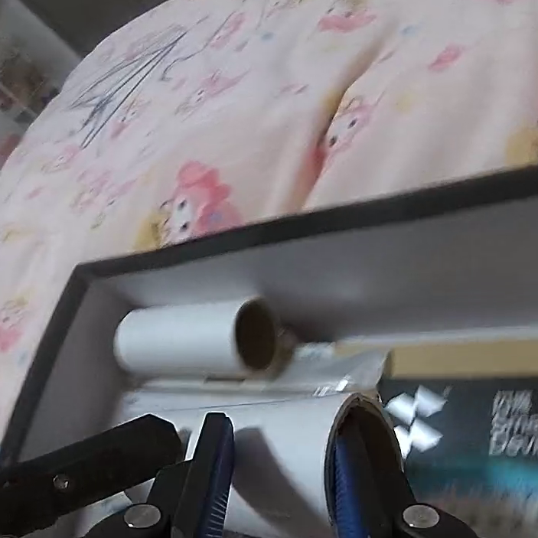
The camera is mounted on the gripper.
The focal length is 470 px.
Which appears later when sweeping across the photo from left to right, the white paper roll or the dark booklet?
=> the dark booklet
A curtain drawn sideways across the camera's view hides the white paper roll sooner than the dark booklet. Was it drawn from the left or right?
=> left
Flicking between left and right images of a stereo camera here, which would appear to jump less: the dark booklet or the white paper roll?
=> the white paper roll
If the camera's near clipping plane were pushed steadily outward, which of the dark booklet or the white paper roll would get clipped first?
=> the dark booklet
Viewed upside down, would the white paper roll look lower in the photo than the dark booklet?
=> yes
